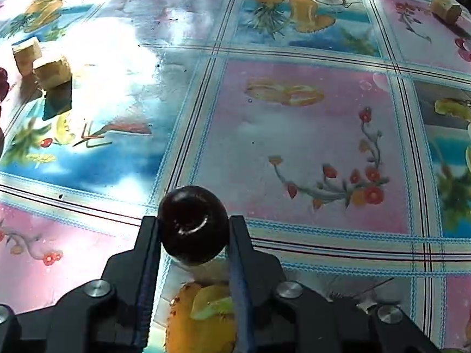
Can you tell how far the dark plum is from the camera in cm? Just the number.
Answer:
11
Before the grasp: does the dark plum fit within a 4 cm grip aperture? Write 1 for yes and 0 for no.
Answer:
1
